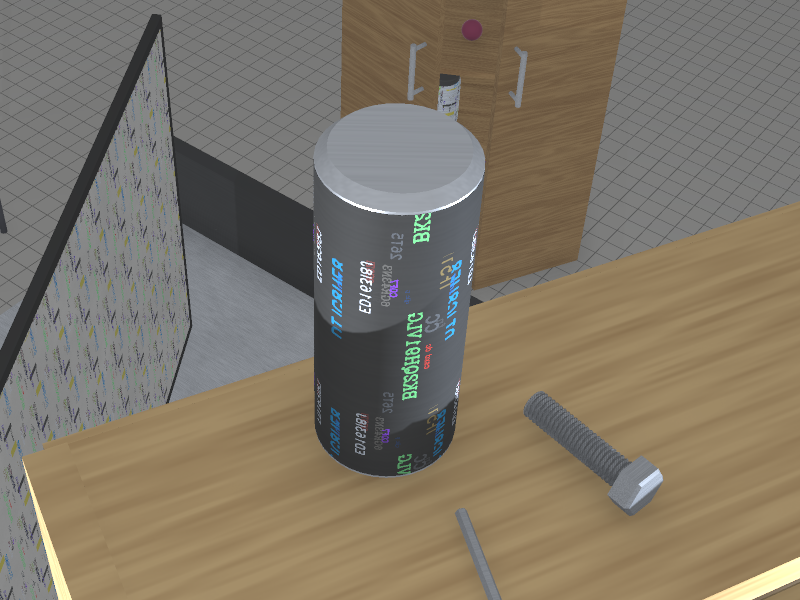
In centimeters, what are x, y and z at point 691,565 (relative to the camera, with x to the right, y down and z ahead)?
(10.2, 9.3, 44.5)

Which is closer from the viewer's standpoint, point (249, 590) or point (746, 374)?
point (249, 590)

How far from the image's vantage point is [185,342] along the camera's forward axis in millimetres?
1268

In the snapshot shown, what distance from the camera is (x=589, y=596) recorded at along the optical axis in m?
0.43

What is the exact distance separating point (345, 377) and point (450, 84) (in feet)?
7.47

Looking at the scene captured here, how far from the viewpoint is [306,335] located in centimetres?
146.1

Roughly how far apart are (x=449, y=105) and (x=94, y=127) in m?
0.91

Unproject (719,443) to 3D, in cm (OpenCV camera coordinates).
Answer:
(12.2, 5.5, 48.6)

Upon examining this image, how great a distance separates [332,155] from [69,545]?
0.17 metres

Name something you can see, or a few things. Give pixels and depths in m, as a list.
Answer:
- bolt (597, 454): 0.463 m

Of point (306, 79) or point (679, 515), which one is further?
point (306, 79)

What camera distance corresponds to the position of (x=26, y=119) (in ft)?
10.05

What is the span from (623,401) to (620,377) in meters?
0.01

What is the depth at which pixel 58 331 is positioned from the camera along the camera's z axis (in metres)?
0.85

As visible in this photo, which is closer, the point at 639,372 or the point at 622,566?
the point at 622,566

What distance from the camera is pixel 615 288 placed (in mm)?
545

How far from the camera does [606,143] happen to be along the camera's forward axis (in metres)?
3.10

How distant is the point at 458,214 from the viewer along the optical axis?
38.3 cm
